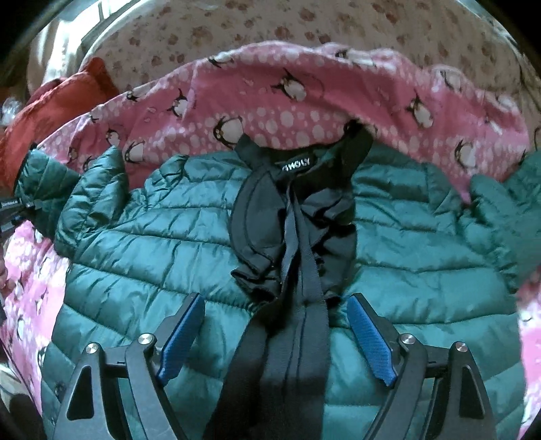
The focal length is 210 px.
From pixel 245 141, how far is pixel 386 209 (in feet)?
0.663

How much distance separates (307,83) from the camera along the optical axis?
221 mm

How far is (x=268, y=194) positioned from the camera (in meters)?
0.211

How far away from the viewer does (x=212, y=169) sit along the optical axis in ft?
0.828

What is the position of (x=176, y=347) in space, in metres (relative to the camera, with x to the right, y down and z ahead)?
(-0.040, 0.045, 0.072)

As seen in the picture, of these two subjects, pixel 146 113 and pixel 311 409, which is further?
pixel 146 113

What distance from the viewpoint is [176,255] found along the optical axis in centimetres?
15.9

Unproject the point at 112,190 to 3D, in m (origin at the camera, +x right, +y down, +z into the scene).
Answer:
(-0.195, -0.060, 0.193)

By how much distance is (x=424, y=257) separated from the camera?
0.474ft

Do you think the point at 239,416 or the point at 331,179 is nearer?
the point at 239,416

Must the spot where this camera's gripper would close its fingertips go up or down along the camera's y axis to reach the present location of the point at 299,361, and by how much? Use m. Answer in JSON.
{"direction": "down", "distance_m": 0.026}

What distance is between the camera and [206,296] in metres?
0.129

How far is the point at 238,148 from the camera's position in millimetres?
269

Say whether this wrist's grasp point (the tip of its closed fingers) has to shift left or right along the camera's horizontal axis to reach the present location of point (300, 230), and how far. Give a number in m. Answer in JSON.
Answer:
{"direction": "right", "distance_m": 0.020}

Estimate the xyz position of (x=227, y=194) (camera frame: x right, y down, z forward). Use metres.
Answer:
(-0.049, -0.049, 0.218)

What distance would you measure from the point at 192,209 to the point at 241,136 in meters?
0.139

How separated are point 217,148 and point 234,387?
30.5 cm

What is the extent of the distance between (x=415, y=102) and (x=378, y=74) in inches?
2.78

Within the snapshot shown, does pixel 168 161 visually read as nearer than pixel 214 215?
No

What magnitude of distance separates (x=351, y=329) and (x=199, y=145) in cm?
31.8

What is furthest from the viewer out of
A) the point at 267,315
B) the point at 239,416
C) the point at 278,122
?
the point at 278,122

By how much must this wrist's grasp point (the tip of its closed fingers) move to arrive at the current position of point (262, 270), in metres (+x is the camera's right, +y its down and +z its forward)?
(-0.008, -0.016, 0.007)

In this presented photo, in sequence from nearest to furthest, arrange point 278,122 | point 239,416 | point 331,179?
1. point 239,416
2. point 331,179
3. point 278,122

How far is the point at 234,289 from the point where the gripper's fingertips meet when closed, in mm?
26

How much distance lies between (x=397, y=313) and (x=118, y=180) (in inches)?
12.50

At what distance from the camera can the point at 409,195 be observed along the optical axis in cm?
20.2

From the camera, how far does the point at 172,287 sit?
0.135 metres
